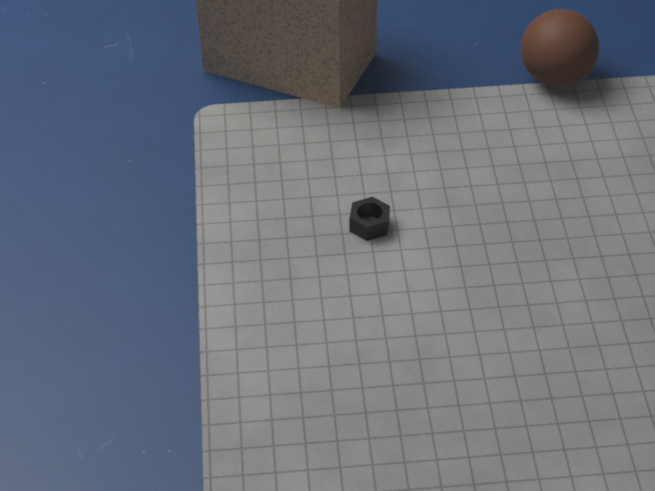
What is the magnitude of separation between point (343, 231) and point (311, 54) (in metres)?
0.108

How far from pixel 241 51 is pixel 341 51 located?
6.1cm

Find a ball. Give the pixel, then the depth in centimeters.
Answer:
(560, 47), 72.2 centimeters

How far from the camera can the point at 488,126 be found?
28.78 inches

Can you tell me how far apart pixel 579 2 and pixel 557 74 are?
0.326 feet

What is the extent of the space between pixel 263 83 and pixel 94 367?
0.696 ft

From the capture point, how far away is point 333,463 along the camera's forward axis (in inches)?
22.84

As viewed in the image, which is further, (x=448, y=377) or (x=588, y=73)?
(x=588, y=73)

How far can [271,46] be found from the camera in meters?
0.731

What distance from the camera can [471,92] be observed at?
751 mm

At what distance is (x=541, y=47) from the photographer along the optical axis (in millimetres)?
726

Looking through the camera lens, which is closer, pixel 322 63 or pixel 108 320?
pixel 108 320

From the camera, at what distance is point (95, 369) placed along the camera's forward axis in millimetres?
618

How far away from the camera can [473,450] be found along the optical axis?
584 mm

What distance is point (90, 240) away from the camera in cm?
67.5

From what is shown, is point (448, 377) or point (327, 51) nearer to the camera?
point (448, 377)

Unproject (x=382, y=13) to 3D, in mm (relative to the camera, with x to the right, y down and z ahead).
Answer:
(33, -139, 803)

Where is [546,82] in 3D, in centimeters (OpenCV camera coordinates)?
(12.1, -9.0, 73.9)
